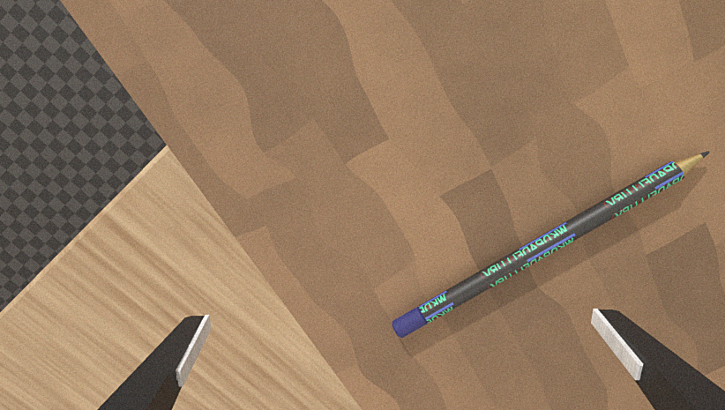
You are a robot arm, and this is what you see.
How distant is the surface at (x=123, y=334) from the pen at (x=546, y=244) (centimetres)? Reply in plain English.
Going straight from the pen at (x=546, y=244) to the surface at (x=123, y=334) covers 18.5 centimeters.
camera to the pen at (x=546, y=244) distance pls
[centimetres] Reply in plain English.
The range from the camera to the pen at (x=546, y=244) is 20.0 centimeters.
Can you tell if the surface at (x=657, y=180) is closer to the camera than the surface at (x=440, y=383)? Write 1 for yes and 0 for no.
1
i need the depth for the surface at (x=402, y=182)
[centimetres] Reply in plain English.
The distance from the camera to the surface at (x=402, y=182) comes out to 19.8 centimeters.
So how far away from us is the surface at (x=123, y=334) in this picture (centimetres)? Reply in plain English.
From the lens, the surface at (x=123, y=334) is about 21.7 centimeters away.
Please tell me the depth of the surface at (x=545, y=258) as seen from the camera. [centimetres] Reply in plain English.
Looking through the camera, the surface at (x=545, y=258) is about 21.1 centimeters away.
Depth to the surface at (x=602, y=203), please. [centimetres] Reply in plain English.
The surface at (x=602, y=203) lies at roughly 19.9 centimeters from the camera.
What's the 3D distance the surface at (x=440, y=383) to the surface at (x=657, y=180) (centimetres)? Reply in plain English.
The straight-line distance between the surface at (x=440, y=383) and the surface at (x=657, y=180) is 12.7 centimeters.
